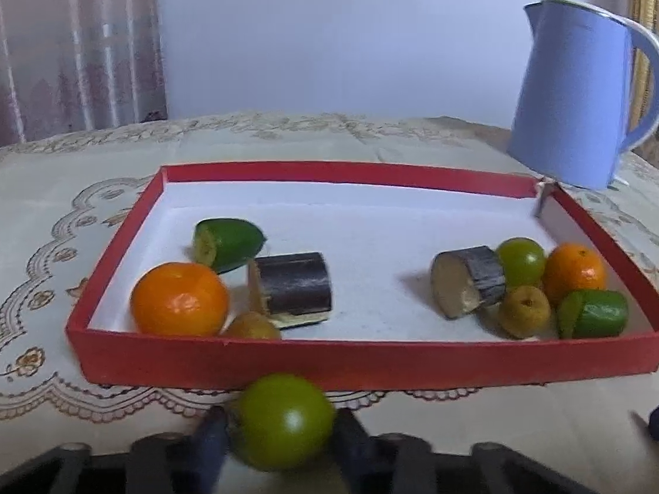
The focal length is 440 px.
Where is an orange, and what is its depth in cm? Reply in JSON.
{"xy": [178, 298], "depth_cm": 18.3}
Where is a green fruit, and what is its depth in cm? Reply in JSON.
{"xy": [286, 417], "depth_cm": 13.5}
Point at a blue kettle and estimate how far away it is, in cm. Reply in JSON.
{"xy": [570, 133], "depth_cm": 40.2}
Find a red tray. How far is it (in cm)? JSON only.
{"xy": [430, 210], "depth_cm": 31.7}
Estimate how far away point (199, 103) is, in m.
1.152
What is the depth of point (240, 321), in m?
0.182
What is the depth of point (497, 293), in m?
0.210
